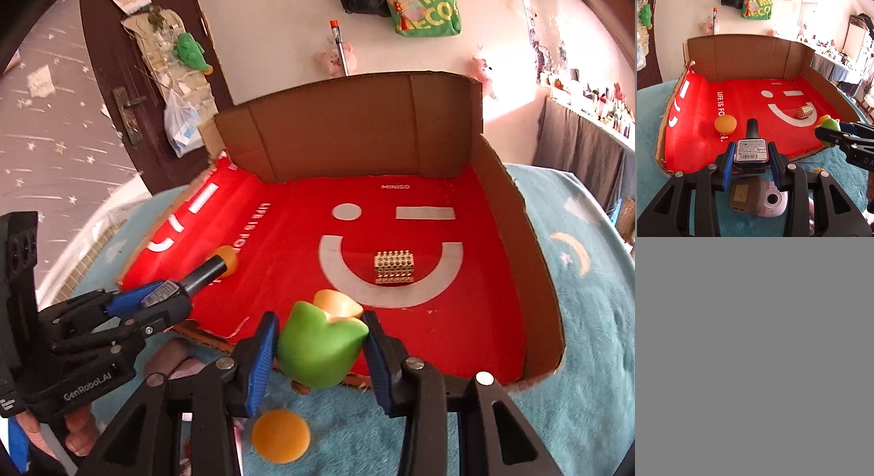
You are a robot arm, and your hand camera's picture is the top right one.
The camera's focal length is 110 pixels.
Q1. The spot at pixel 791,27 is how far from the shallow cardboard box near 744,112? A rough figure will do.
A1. Approximately 152 centimeters.

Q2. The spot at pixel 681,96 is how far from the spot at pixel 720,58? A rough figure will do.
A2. Approximately 15 centimeters.

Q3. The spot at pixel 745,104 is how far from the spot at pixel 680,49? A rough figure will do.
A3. Approximately 125 centimeters.

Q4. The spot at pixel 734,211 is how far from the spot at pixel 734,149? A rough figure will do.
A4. Approximately 9 centimeters.

